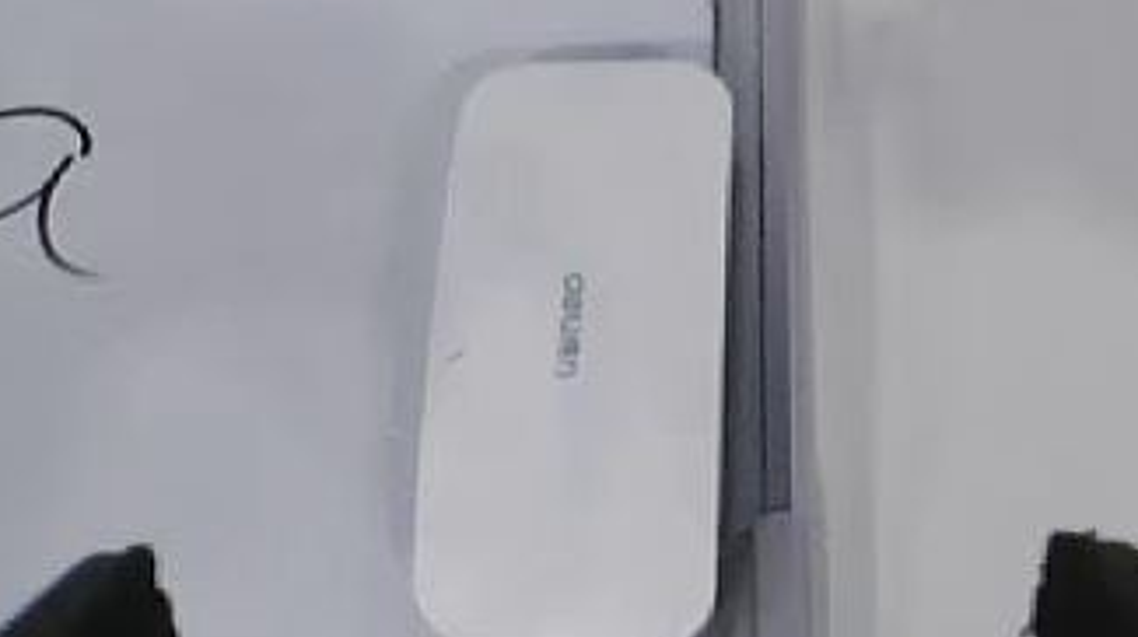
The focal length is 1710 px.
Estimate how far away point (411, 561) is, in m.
0.375
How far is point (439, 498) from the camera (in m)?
0.347
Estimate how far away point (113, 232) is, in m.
0.419
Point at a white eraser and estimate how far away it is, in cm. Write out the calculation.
Pixel: (569, 477)
Edge pixels: (431, 352), (722, 362)
Size in pixels = √((722 − 431)² + (362 − 352)²) = 291 px
True size ≈ 6.1 cm
Distance = focal length × true size ÷ size in pixels = 1710 × 6.1 ÷ 291 = 35.8 cm
